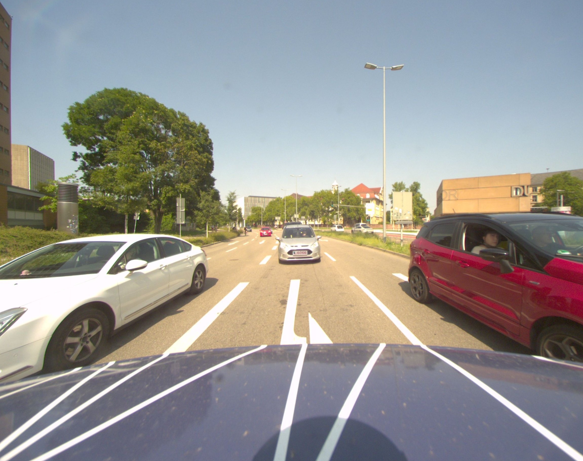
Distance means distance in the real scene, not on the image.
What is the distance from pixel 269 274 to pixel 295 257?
128 centimetres

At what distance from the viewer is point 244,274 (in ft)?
27.2

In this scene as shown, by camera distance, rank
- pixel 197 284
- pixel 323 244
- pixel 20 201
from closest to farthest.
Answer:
pixel 197 284 → pixel 323 244 → pixel 20 201

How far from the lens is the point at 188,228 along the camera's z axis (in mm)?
47603

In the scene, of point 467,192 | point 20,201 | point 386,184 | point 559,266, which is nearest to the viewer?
point 559,266

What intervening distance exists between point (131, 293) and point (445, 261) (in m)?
4.68

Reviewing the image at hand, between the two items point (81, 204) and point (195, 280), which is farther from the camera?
point (81, 204)

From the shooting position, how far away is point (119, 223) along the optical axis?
1469 inches

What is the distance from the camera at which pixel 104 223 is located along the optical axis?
34523 millimetres

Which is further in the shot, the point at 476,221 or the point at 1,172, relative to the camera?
the point at 1,172

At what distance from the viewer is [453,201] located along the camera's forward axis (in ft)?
98.3

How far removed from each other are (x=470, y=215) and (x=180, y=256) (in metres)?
39.0

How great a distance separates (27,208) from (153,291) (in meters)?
30.3

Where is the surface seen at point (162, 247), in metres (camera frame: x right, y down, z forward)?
(-2.52, 0.33, 4.70)

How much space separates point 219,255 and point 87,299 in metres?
11.7

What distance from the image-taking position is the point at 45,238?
13.9 m

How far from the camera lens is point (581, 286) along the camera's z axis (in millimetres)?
1868

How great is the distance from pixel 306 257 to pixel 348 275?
5.63ft

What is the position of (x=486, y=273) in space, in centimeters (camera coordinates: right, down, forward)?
(230, 50, 258)

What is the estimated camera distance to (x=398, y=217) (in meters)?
12.9

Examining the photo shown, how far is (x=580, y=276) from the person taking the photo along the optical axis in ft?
6.53

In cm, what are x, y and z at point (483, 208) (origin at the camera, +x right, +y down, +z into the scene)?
(2495, -289, 2832)

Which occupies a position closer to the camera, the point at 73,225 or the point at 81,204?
the point at 73,225
